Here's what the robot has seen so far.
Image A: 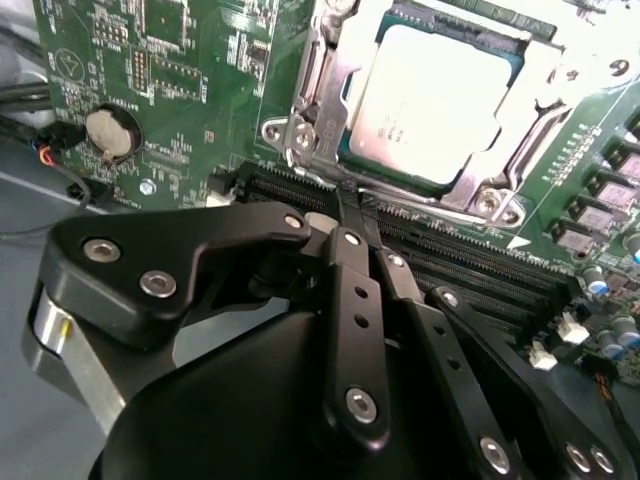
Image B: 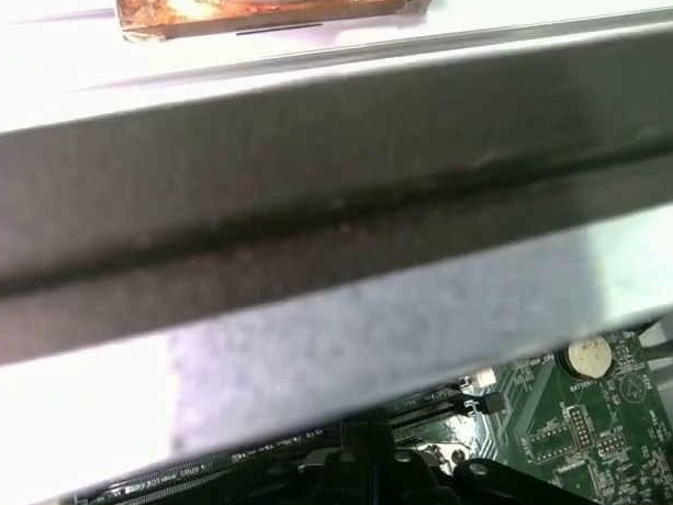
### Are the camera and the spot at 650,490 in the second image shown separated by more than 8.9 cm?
yes

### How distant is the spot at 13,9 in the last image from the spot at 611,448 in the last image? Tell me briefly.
Just about 32.7 cm.

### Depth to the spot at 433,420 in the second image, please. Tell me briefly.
Somewhere near 16.4 cm.

